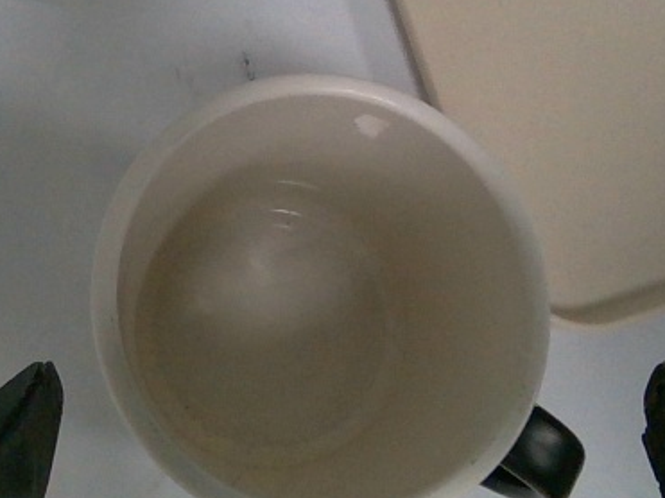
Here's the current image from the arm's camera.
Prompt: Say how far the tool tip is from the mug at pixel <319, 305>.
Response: Approximately 0.128 m.

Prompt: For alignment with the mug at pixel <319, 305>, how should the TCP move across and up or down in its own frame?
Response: Right 0.006 m; down 0.069 m.

